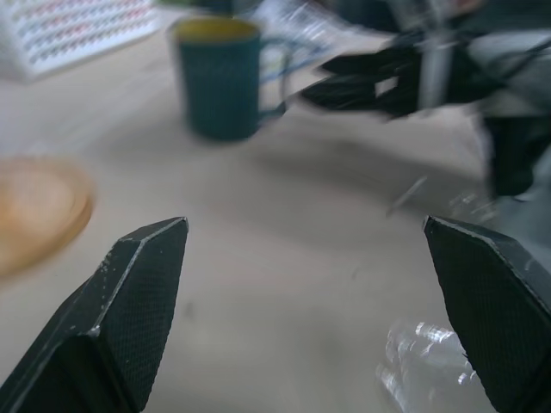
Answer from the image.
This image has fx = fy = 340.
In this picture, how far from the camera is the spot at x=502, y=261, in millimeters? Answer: 67 millimeters
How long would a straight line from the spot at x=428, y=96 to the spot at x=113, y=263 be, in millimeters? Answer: 255 millimeters
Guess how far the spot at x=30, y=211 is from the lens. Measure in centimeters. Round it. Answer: 23 centimeters
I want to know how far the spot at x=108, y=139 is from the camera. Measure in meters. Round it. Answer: 0.32 meters
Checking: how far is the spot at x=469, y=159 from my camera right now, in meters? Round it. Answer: 0.31 meters
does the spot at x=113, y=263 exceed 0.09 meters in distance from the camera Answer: no
